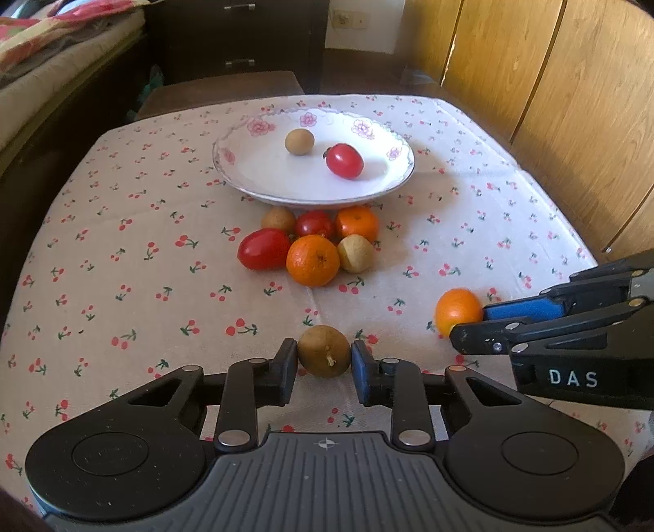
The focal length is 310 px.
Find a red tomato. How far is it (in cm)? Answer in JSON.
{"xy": [264, 248], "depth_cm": 19.7}
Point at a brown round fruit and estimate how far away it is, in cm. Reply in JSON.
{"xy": [323, 350], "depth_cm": 14.0}
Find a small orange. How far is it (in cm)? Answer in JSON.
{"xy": [312, 259], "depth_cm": 18.8}
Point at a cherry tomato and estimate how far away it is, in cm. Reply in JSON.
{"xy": [341, 157], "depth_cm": 25.5}
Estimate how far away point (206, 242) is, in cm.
22.2
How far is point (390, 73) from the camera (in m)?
1.234
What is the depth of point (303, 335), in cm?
14.7
